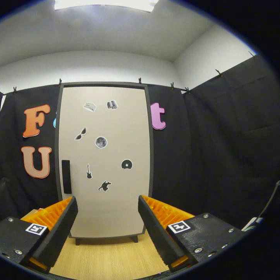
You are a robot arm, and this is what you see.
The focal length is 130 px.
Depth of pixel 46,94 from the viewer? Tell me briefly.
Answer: The depth is 920 mm.
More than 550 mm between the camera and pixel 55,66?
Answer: Yes
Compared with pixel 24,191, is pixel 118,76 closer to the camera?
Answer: No
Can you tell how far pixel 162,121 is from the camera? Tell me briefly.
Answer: It's roughly 1200 mm from the lens.
